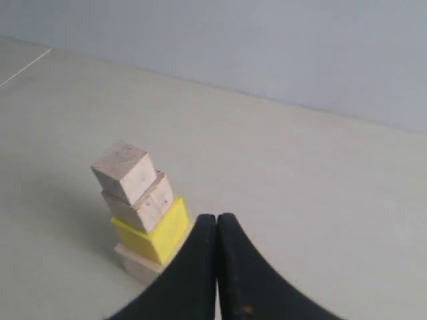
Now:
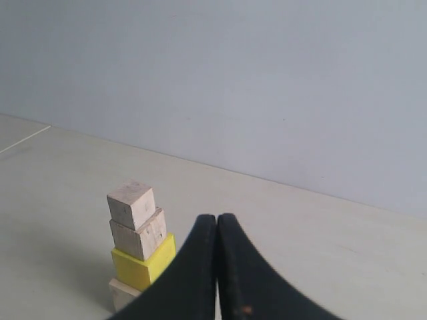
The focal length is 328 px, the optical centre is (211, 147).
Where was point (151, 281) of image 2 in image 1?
[157, 252]
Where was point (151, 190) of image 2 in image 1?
[147, 156]
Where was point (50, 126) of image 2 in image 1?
[50, 50]
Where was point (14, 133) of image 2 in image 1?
[13, 60]
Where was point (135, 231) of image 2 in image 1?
[131, 206]
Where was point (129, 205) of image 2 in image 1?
[119, 180]
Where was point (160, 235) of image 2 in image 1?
[165, 202]
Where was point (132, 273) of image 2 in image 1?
[136, 242]
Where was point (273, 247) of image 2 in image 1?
[300, 194]
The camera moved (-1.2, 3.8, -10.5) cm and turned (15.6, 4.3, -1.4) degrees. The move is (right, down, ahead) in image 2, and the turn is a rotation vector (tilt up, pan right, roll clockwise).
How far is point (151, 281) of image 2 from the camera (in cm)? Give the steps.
Match in image 1: (157, 252)
Lens distortion: small
Corrected for the turn = (157, 252) rotated by (-15.6, -4.3, 1.4) degrees = (117, 364)
Disparity in y = 364 - 281 = 83 px
Pixels from centre = 364 - 147 = 217 px
Depth = (focal length * move down - pixels from centre * move ahead) / disparity = (328 * 3.8 - 217 * (-10.5)) / 83 = (1246.4 - (-2278.5)) / 83 = 3524.9 / 83 = 42.5 cm
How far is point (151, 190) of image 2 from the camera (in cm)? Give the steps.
Match in image 1: (147, 156)
Lens distortion: small
Corrected for the turn = (147, 156) rotated by (-15.6, -4.3, 1.4) degrees = (116, 247)
Disparity in y = 247 - 190 = 57 px
Pixels from centre = 247 - 147 = 100 px
Depth = (focal length * move down - pixels from centre * move ahead) / disparity = (328 * 3.8 - 100 * (-10.5)) / 57 = (1246.4 - (-1050)) / 57 = 2296.4 / 57 = 40.3 cm
